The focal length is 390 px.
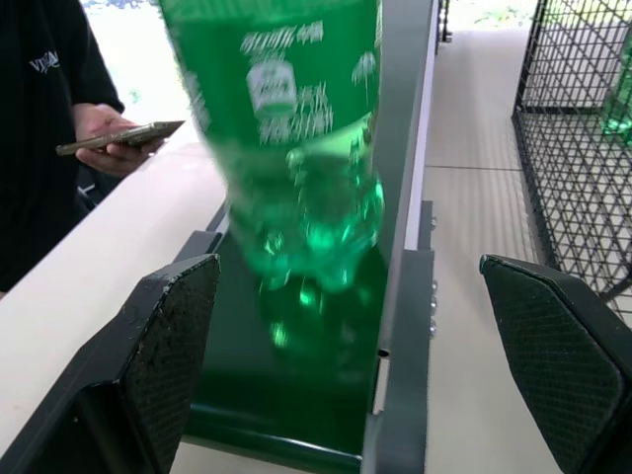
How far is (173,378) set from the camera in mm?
69

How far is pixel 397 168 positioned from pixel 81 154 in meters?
0.470

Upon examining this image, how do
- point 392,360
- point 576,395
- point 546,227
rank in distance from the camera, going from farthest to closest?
point 546,227 > point 392,360 > point 576,395

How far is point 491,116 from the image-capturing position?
376 millimetres

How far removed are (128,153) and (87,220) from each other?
0.643ft

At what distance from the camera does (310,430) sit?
0.375 feet

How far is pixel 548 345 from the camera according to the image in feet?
0.237

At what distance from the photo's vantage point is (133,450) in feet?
0.198

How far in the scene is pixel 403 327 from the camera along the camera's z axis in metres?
0.132

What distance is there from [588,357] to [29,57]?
2.281 feet

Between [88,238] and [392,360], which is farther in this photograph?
[88,238]

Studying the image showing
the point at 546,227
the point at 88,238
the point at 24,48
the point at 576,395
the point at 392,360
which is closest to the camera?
the point at 576,395

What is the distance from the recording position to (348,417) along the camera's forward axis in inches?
4.57

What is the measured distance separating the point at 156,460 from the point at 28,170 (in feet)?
2.234

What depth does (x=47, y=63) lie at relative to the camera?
547mm

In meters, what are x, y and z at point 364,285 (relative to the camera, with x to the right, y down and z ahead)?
(0.018, 0.018, 0.149)

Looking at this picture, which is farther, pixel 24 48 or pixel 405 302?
pixel 24 48

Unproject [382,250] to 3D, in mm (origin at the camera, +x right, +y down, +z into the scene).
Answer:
(27, 5, 161)

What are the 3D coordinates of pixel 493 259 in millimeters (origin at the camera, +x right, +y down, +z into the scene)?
(43, 5, 95)

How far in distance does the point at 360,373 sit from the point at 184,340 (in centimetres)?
6.8

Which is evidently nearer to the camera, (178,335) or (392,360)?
(178,335)

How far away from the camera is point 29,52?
0.528 meters

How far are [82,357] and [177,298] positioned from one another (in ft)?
0.062
